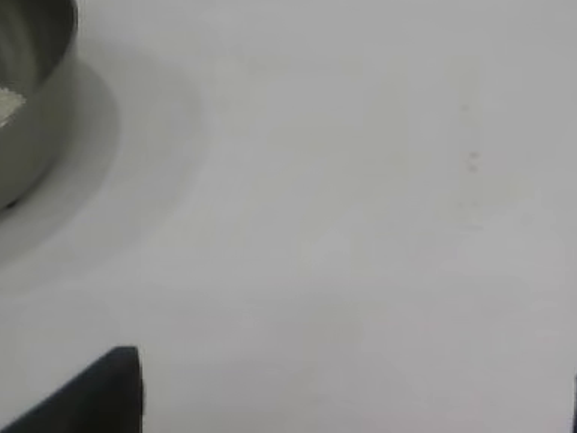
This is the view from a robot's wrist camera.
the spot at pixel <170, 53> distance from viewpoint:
0.550 metres
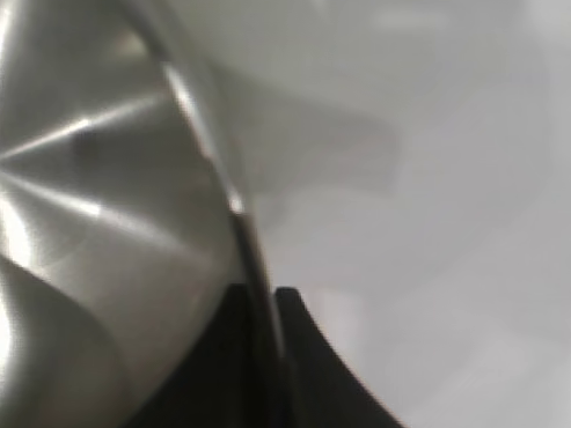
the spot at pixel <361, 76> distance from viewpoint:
0.194 metres
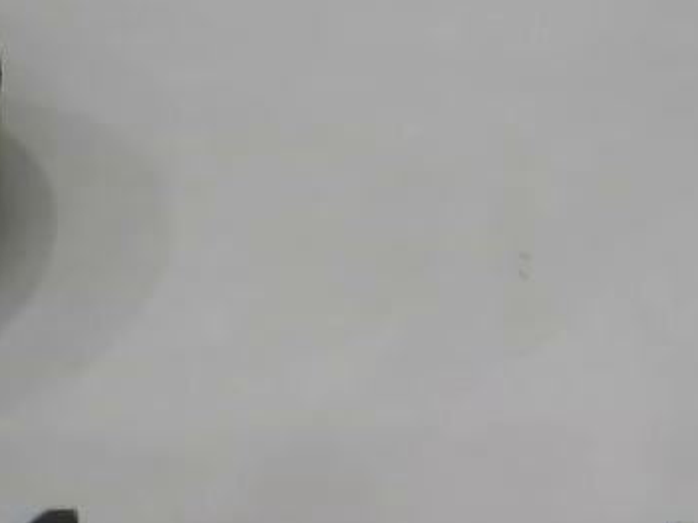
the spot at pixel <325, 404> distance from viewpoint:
0.408 metres
